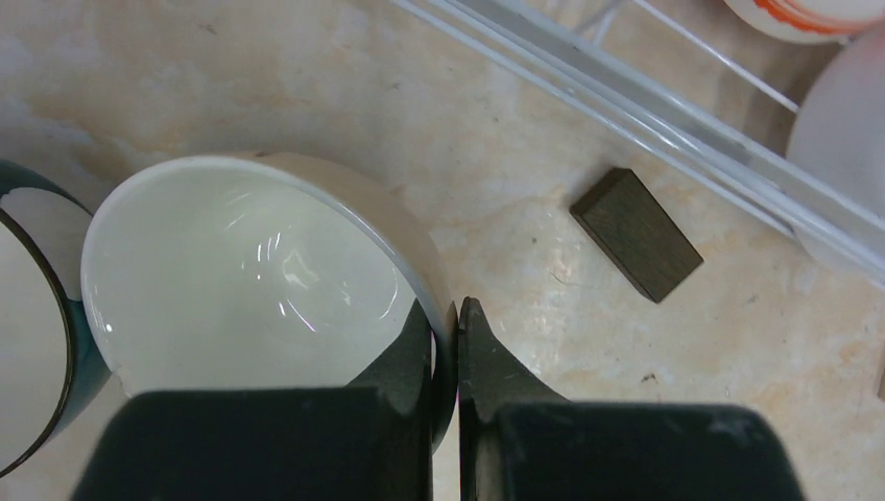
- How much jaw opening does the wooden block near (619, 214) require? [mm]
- Approximately 31 mm
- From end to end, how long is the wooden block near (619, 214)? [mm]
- Approximately 61 mm
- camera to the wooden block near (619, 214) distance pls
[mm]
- Approximately 197 mm
